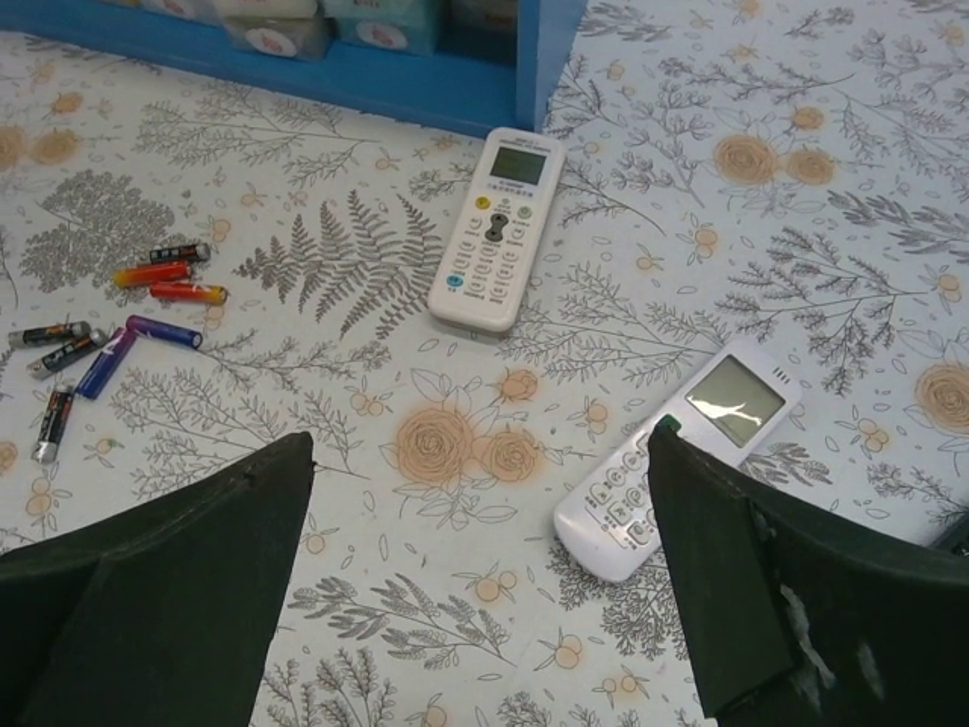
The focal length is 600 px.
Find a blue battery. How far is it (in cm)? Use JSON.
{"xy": [153, 329], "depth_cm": 33.5}
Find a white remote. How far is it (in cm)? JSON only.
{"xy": [489, 256], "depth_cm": 32.9}
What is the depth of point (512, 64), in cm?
39.1
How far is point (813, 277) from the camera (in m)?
0.344
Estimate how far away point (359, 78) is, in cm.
39.2
